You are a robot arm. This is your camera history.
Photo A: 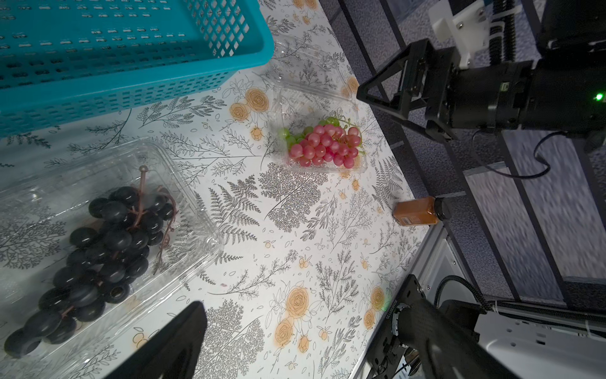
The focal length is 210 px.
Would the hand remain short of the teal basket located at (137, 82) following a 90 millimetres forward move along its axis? Yes.
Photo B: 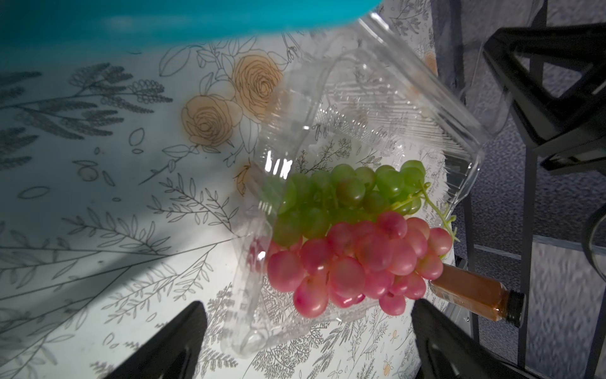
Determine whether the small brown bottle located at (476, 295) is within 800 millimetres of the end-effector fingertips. Yes.
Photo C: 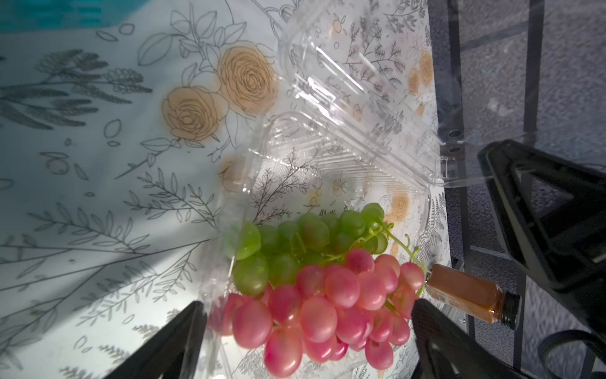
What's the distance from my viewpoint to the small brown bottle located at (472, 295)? ~297 millimetres.
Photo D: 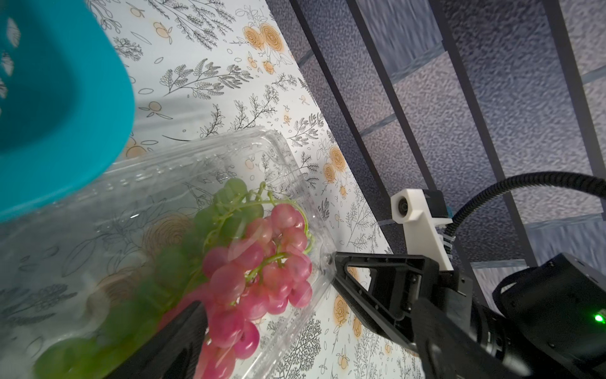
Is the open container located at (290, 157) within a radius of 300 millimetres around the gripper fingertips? Yes.
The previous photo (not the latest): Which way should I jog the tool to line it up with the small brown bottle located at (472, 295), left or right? Right.
